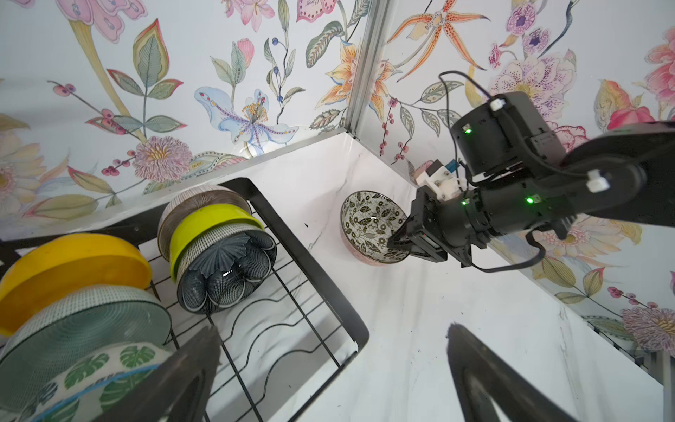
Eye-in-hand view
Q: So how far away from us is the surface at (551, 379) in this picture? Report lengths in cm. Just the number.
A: 33
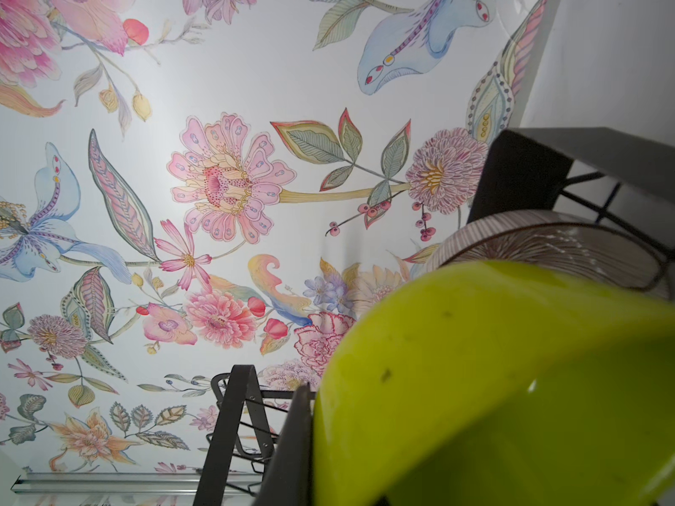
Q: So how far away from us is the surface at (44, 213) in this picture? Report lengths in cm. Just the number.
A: 33
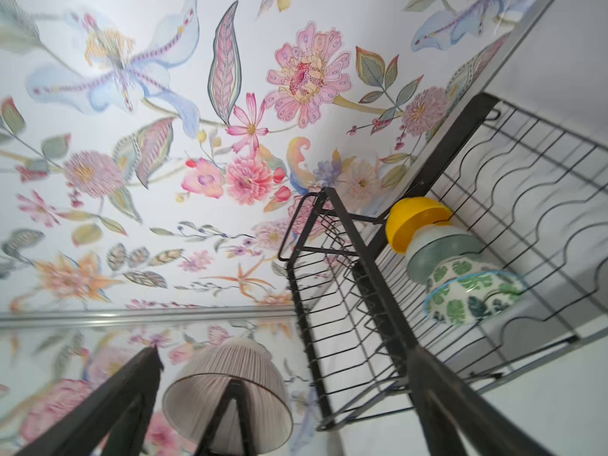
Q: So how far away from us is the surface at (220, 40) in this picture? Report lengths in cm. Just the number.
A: 35
